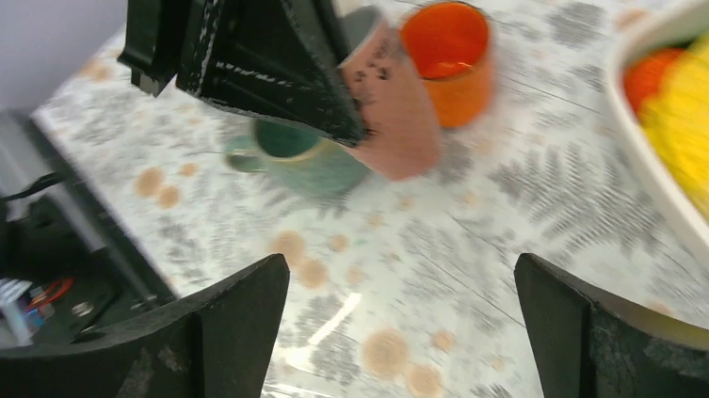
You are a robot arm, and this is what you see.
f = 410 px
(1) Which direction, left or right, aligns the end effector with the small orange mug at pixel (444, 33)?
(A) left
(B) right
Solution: (B) right
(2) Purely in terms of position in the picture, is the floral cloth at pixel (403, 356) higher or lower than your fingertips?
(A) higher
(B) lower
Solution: (B) lower
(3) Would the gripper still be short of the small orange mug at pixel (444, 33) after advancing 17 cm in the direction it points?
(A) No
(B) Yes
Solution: (B) Yes
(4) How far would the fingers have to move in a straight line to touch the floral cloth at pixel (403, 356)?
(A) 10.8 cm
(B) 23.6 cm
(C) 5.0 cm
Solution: (B) 23.6 cm
